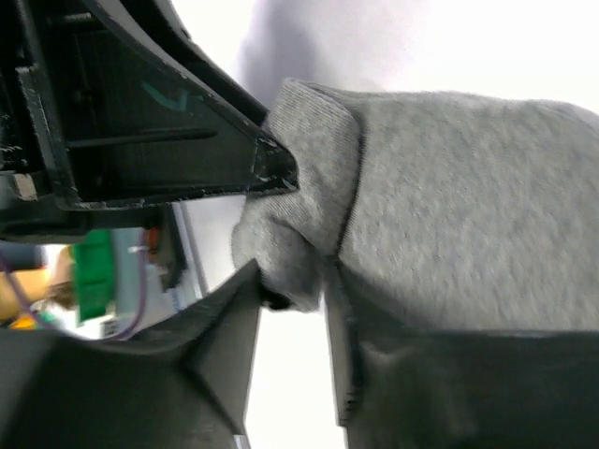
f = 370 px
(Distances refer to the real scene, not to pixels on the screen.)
The straight-line distance between pixel <250, 61> and pixel <427, 36> is 5 in.
The straight-line distance between pixel <552, 324> and pixel <502, 108> is 2 in.
The straight-line distance between pixel <81, 145> and pixel <415, 279> is 5 in.
From the viewpoint of this photo, pixel <23, 225> is 12 in away.
From where the picture was taken, pixel <250, 61> is about 8 in away.
The camera depth at pixel <81, 145> is 5 in.
By my estimate, pixel <415, 279> is 5 in from the camera.
When pixel <427, 36> and pixel <552, 324> are compared by camera distance, the farther is pixel <427, 36>.
